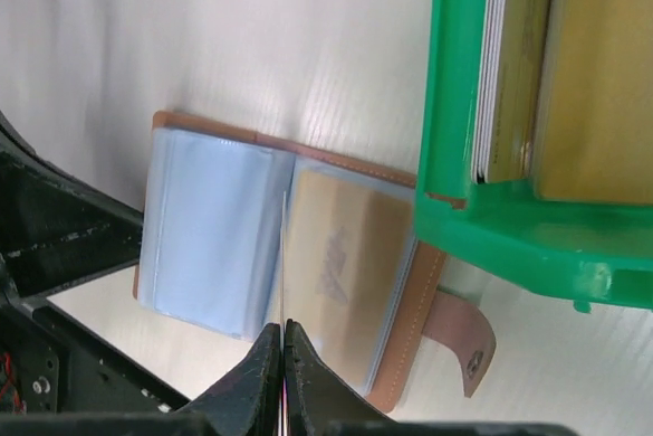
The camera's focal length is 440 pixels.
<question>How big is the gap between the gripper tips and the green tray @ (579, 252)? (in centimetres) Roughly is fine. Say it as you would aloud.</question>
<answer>Nine centimetres</answer>
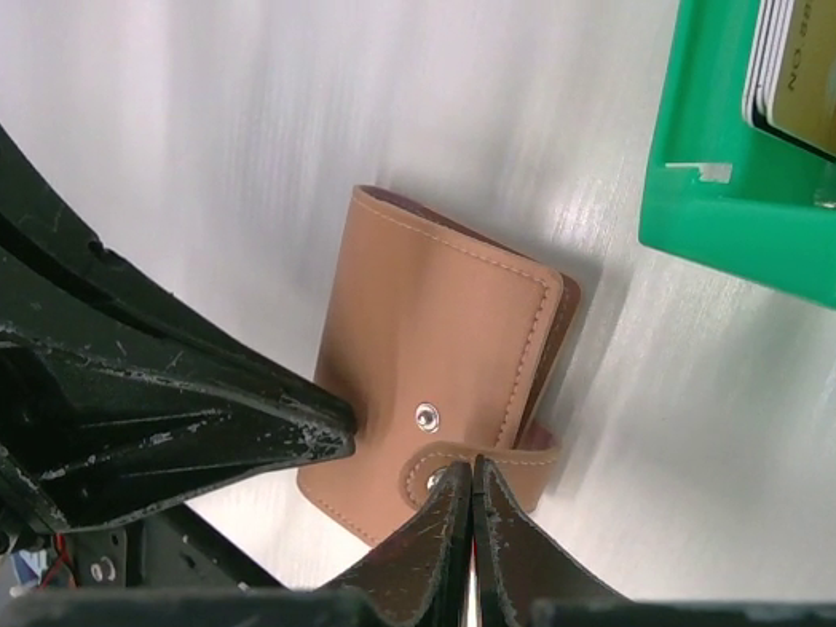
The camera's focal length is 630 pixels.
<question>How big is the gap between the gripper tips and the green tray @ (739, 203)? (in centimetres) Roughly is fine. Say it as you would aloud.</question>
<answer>Nine centimetres</answer>
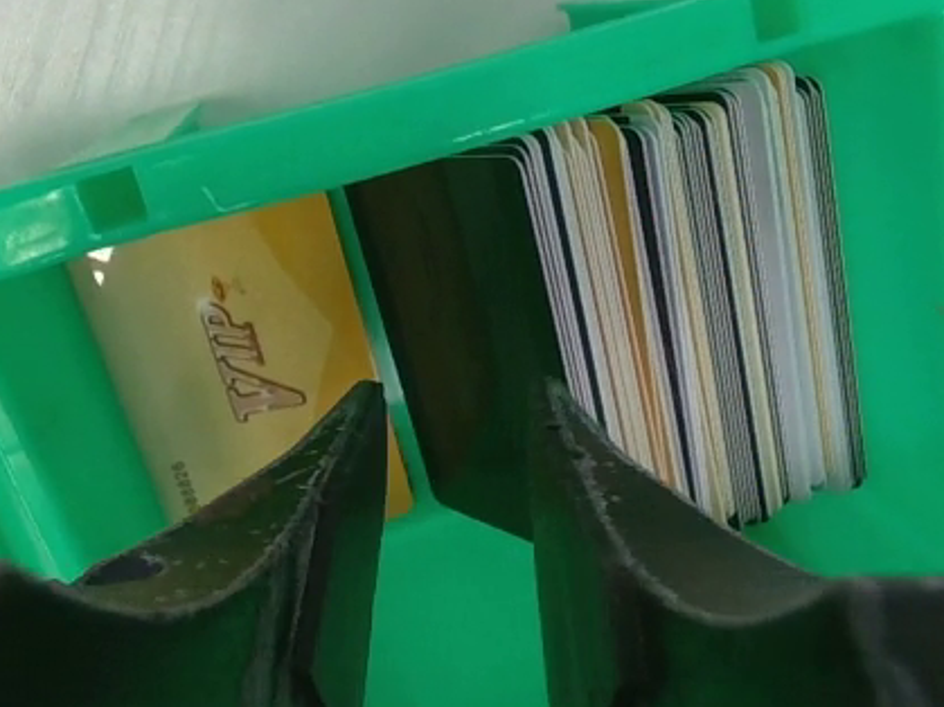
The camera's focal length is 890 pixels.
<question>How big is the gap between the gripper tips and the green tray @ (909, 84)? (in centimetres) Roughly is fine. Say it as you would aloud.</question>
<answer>Nine centimetres</answer>
